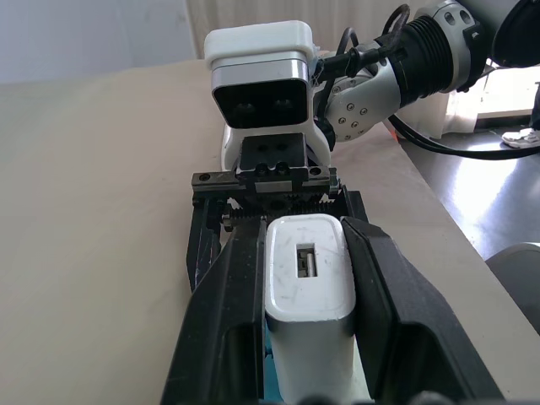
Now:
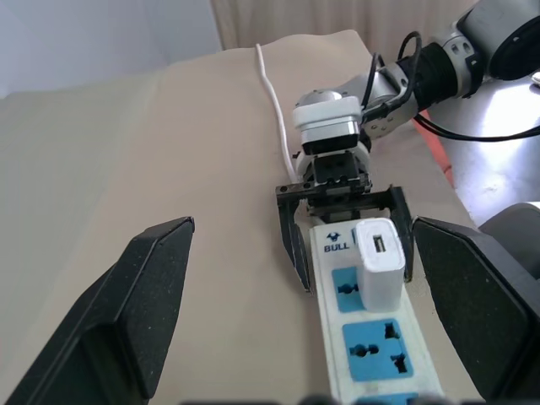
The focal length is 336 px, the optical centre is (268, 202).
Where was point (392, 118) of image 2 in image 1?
[366, 110]
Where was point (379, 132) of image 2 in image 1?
[348, 131]
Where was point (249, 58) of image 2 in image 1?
hidden
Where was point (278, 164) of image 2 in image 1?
[214, 167]
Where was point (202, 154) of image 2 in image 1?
[123, 153]
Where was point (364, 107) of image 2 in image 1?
[325, 88]
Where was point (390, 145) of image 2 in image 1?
[361, 155]
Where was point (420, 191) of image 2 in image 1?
[399, 209]
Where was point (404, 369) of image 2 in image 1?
out of view
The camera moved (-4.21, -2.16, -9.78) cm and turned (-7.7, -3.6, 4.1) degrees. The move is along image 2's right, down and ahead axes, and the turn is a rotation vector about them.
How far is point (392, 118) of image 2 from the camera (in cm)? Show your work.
Same point in image 1: (366, 110)
Lens distortion: small
With the camera's turn undone = (366, 110) rotated by (7.7, 3.6, -4.1) degrees = (386, 49)
Shift in y = 49 - 118 = -69 px
Pixels from centre = 49 - 202 = -153 px
Depth = (focal length × move down - pixels from centre × move ahead) / shift = (336 × (-2.16) - (-153) × (-9.78)) / (-69) = (-725.76 - 1496.34) / (-69) = -2222.1 / (-69) = 32.2 cm
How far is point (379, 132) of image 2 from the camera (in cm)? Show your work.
Same point in image 1: (348, 131)
Lens distortion: small
With the camera's turn undone = (348, 131) rotated by (7.7, 3.6, -4.1) degrees = (367, 74)
Shift in y = 74 - 132 = -58 px
Pixels from centre = 74 - 202 = -128 px
Depth = (focal length × move down - pixels from centre × move ahead) / shift = (336 × (-2.16) - (-128) × (-9.78)) / (-58) = (-725.76 - 1251.84) / (-58) = -1977.6 / (-58) = 34.1 cm
